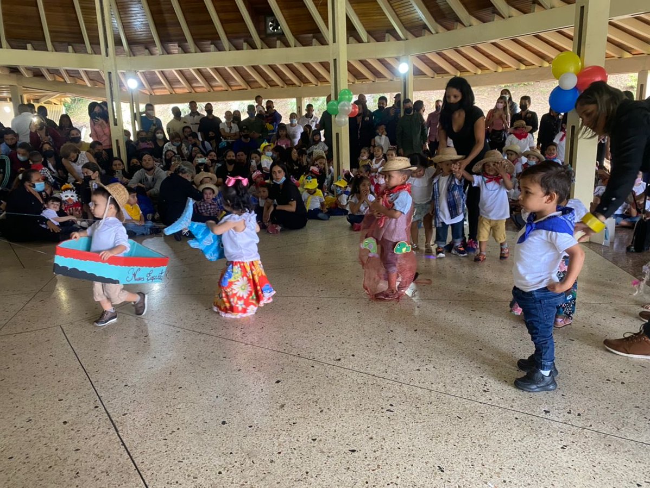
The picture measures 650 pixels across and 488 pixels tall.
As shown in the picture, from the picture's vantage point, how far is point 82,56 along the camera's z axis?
1058 centimetres

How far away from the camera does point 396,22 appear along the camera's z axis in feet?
35.1

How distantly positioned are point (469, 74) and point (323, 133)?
5.02 metres

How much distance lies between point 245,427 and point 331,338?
1046mm

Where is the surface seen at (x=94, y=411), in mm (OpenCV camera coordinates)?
(-1192, 865, 2430)

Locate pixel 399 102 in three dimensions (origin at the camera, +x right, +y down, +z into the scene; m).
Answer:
(1.65, -3.14, 10.45)

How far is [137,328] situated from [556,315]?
299 cm

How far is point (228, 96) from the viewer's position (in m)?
15.6

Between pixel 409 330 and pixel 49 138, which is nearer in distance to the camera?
pixel 409 330

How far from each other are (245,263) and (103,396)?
4.62 feet

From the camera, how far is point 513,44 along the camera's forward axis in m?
11.8

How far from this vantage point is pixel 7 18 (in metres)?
11.7

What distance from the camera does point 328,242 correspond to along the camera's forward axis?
6039 mm

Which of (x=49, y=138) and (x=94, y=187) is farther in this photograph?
(x=49, y=138)

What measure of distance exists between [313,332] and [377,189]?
3.23 meters

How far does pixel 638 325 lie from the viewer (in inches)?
125

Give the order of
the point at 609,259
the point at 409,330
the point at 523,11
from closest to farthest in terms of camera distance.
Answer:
the point at 409,330 < the point at 609,259 < the point at 523,11

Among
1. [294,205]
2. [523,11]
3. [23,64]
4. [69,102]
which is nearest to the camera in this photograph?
[294,205]

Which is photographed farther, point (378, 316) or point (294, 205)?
point (294, 205)

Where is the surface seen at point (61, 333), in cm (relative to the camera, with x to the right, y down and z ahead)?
(-192, 65, 343)

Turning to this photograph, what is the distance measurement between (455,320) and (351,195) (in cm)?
323

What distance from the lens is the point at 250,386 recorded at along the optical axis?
2610 mm

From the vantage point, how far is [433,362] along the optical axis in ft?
9.23
